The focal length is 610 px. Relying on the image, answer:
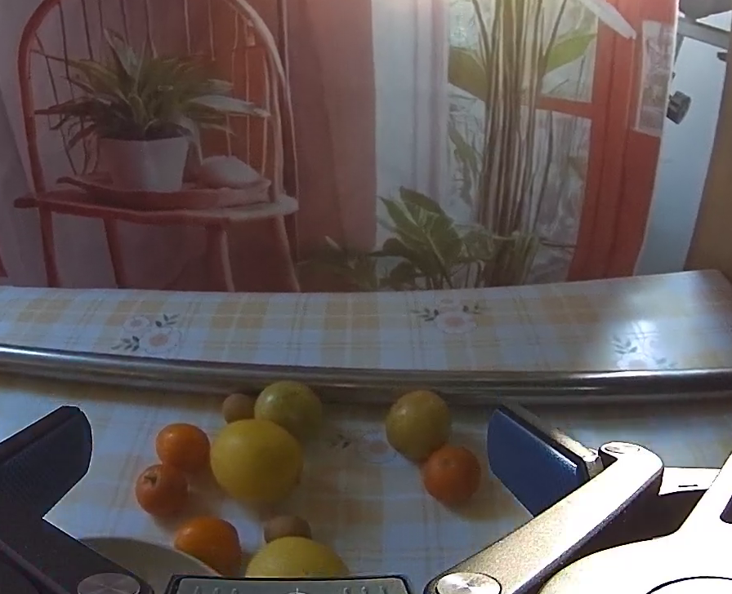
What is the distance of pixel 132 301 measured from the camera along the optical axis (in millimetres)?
588

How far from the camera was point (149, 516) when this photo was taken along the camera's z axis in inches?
14.65

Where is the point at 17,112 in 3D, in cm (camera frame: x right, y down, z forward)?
(-51.9, -27.8, 78.1)

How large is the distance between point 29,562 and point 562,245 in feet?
2.71

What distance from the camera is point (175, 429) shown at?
0.40 m

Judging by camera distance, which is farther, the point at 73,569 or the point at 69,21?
the point at 69,21

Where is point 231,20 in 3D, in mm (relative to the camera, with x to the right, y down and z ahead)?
(-162, -346, 696)

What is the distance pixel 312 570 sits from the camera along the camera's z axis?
296 mm

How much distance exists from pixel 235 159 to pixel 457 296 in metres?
0.39

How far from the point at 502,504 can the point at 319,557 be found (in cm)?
14.1

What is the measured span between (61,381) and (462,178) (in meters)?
0.55

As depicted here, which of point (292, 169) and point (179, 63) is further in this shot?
point (292, 169)

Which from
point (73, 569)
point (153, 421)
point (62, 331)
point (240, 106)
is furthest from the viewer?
point (240, 106)

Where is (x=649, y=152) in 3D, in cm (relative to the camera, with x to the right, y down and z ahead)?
(38.0, -18.5, 73.3)

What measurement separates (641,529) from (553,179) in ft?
2.44

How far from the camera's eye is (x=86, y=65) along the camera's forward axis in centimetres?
73.7

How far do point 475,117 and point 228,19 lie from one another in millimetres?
335

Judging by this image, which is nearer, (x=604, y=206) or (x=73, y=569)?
(x=73, y=569)

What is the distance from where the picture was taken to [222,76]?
74.2cm

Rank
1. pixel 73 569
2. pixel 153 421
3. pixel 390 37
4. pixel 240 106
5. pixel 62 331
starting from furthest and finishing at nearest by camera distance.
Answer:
pixel 240 106, pixel 390 37, pixel 62 331, pixel 153 421, pixel 73 569

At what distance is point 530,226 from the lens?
0.81 meters

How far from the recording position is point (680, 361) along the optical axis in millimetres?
494

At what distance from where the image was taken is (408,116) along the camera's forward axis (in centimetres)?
75.6
